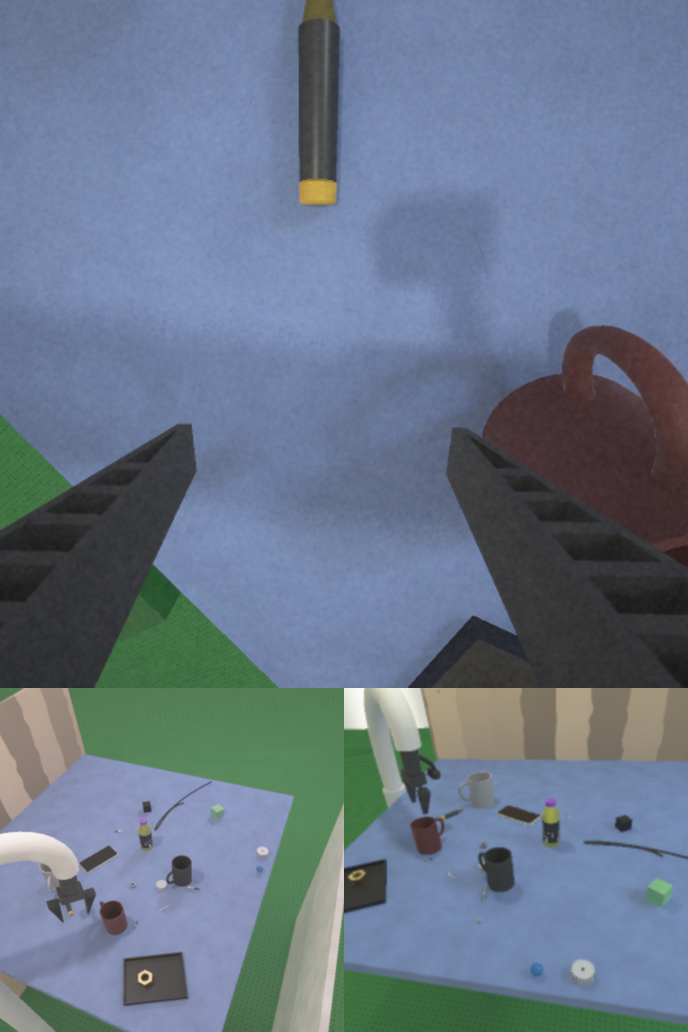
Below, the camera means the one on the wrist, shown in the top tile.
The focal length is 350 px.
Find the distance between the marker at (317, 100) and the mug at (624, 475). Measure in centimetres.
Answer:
They're about 16.2 centimeters apart.
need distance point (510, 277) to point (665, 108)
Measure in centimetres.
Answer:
approx 7.6 centimeters
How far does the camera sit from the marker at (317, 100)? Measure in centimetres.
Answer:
Close to 13.1 centimeters.
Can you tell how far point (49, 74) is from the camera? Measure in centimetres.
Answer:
The depth is 15.0 centimeters.
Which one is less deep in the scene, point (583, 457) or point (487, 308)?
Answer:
Looks like point (583, 457).
